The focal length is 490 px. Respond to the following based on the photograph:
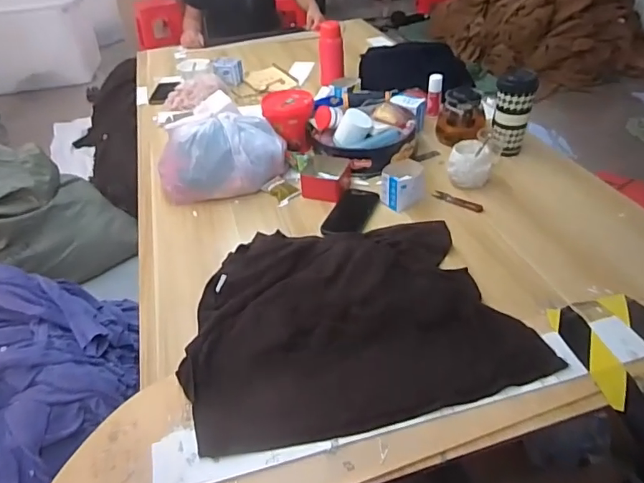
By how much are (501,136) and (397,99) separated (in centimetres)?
28.9

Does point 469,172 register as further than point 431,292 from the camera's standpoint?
Yes

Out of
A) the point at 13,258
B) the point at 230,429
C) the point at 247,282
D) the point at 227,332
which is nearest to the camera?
the point at 230,429

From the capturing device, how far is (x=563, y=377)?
2.313ft

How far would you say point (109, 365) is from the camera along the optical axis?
1347 mm

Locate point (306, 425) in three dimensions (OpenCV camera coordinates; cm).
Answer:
(-2.2, 25.4, 67.5)

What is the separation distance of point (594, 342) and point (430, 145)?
731mm

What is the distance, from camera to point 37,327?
1.307m

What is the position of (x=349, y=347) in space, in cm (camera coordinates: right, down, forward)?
(4.1, 16.2, 74.6)

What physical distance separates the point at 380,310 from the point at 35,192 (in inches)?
65.65

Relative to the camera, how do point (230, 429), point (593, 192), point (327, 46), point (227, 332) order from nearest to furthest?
point (230, 429) → point (227, 332) → point (593, 192) → point (327, 46)

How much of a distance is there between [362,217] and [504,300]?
340 mm

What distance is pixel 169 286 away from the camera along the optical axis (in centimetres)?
90.8

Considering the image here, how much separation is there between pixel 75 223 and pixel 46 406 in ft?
3.107

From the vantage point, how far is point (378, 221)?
1023 mm

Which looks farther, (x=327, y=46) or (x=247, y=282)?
(x=327, y=46)

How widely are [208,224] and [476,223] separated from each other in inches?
22.40

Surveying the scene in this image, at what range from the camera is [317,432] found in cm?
66.7

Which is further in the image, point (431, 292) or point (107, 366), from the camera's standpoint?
point (107, 366)

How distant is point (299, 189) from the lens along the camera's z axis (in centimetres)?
112.4

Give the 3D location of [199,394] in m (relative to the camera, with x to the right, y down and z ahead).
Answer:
(-0.173, 0.217, 0.691)

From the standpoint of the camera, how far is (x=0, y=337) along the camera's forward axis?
50.72 inches

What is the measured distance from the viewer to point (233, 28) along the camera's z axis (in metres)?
2.374
